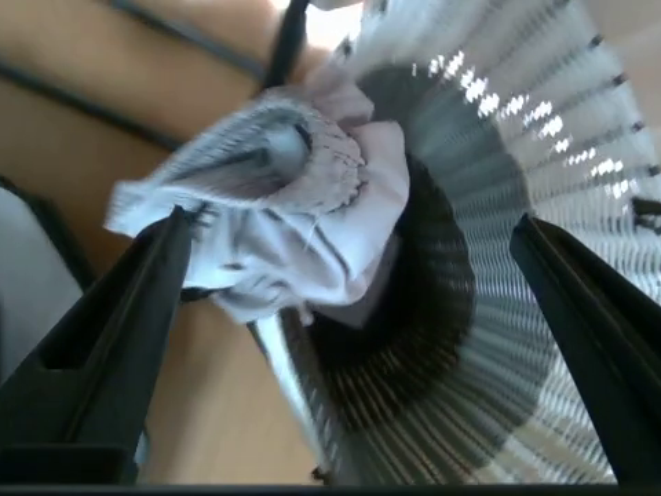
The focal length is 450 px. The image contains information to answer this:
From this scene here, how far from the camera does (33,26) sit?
58.7 cm

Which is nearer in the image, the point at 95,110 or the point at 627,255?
the point at 627,255

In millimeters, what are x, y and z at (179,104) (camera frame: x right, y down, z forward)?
(-219, -209, 645)

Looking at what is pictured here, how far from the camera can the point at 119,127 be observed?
626 mm

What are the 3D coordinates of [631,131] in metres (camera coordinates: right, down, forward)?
(0.234, -0.091, 0.350)

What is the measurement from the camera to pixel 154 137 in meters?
0.64

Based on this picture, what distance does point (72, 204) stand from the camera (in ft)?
2.01

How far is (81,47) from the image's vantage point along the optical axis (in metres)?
0.60

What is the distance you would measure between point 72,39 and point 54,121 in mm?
116

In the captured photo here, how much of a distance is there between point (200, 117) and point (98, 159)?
155 millimetres

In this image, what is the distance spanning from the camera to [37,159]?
60.0cm

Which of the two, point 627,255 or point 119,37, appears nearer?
point 627,255

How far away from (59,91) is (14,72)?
0.06 meters

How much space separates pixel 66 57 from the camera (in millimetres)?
600

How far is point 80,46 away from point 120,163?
16.5 cm

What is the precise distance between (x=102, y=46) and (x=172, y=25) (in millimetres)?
101

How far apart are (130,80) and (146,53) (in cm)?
4.6

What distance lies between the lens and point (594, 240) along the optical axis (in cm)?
39.6

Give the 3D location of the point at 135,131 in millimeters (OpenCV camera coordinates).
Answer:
(-279, -166, 632)

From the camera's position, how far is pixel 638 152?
0.35 meters

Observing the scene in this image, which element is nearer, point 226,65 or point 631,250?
point 631,250
